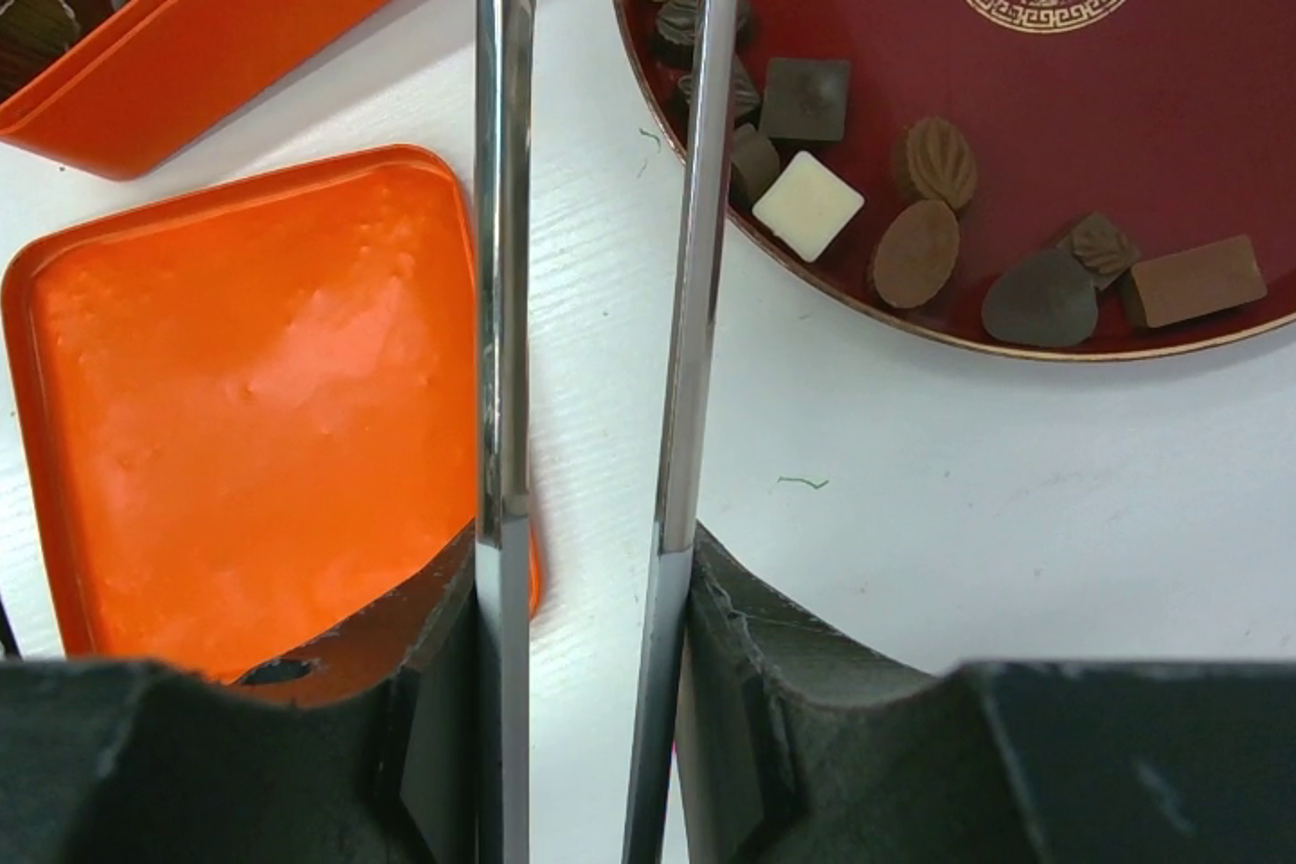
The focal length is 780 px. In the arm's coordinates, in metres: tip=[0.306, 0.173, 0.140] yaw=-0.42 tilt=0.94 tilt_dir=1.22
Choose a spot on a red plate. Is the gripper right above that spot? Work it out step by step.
Red plate: pixel (1160, 112)
Spot straight below the gripper: (620, 498)
Offset right in the picture ≈ 0.183 m
Offset up in the picture ≈ 0.131 m
Picture right, in the arm's axes = (cos(yaw), sin(yaw)) = (cos(-0.42), sin(-0.42)) = (0.913, -0.408)
Picture up, in the arm's axes = (-sin(yaw), cos(yaw)) = (0.408, 0.913)
Move = offset right · picture right + offset up · picture up = 0.183 · (0.913, -0.408) + 0.131 · (0.408, 0.913) = (0.221, 0.045) m
Target = tip + move = (0.306, 0.173) + (0.221, 0.045) = (0.527, 0.218) m
Distance to move = √(0.221² + 0.045²) = 0.226 m
Lined up (within 0.02 m)? 0.226 ≥ 0.02, so no
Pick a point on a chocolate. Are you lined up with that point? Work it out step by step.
Chocolate: pixel (1192, 283)
Spot straight below the gripper: (620, 498)
Offset right in the picture ≈ 0.182 m
Offset up in the picture ≈ 0.069 m
Picture right, in the arm's axes = (cos(yaw), sin(yaw)) = (cos(-0.42), sin(-0.42)) = (0.913, -0.408)
Picture up, in the arm's axes = (-sin(yaw), cos(yaw)) = (0.408, 0.913)
Move = offset right · picture right + offset up · picture up = 0.182 · (0.913, -0.408) + 0.069 · (0.408, 0.913) = (0.194, -0.011) m
Target = tip + move = (0.306, 0.173) + (0.194, -0.011) = (0.500, 0.162) m
Distance to move = √(0.194² + (-0.011)²) = 0.194 m
Lined up (within 0.02 m)? 0.194 ≥ 0.02, so no
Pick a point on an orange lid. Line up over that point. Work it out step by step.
Orange lid: pixel (238, 323)
Spot straight below the gripper: (620, 498)
Offset right in the picture ≈ -0.146 m
Offset up in the picture ≈ 0.066 m
Picture right, in the arm's axes = (cos(yaw), sin(yaw)) = (cos(-0.42), sin(-0.42)) = (0.913, -0.408)
Picture up, in the arm's axes = (-sin(yaw), cos(yaw)) = (0.408, 0.913)
Move = offset right · picture right + offset up · picture up = -0.146 · (0.913, -0.408) + 0.066 · (0.408, 0.913) = (-0.106, 0.120) m
Target = tip + move = (0.306, 0.173) + (-0.106, 0.120) = (0.200, 0.293) m
Distance to move = √((-0.106)² + 0.120²) = 0.160 m
Already lined up (within 0.02 m)? 0.160 ≥ 0.02, so no
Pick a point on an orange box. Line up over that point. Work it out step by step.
Orange box: pixel (179, 58)
Spot straight below the gripper: (620, 498)
Offset right in the picture ≈ -0.146 m
Offset up in the picture ≈ 0.148 m
Picture right, in the arm's axes = (cos(yaw), sin(yaw)) = (cos(-0.42), sin(-0.42)) = (0.913, -0.408)
Picture up, in the arm's axes = (-sin(yaw), cos(yaw)) = (0.408, 0.913)
Move = offset right · picture right + offset up · picture up = -0.146 · (0.913, -0.408) + 0.148 · (0.408, 0.913) = (-0.073, 0.195) m
Target = tip + move = (0.306, 0.173) + (-0.073, 0.195) = (0.233, 0.368) m
Distance to move = √((-0.073)² + 0.195²) = 0.208 m
Already lined up (within 0.02 m)? 0.208 ≥ 0.02, so no
